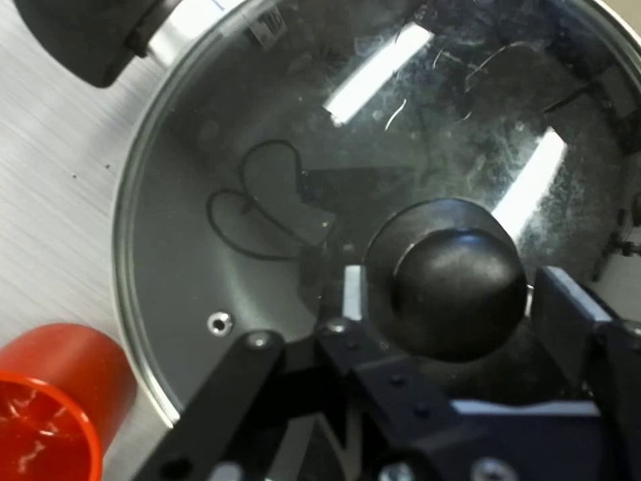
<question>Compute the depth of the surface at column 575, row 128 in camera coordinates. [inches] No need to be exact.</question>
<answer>Somewhere near 8 inches.</answer>
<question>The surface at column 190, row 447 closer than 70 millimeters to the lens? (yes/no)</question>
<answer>No.</answer>
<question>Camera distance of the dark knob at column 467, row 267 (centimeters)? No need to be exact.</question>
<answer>Roughly 15 centimeters from the viewpoint.</answer>
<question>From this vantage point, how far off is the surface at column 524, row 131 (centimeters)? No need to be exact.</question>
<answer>Roughly 20 centimeters.</answer>
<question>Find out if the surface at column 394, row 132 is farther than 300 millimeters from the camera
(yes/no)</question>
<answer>No.</answer>
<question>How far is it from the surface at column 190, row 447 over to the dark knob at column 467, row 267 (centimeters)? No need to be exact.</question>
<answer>I'd say 10 centimeters.</answer>
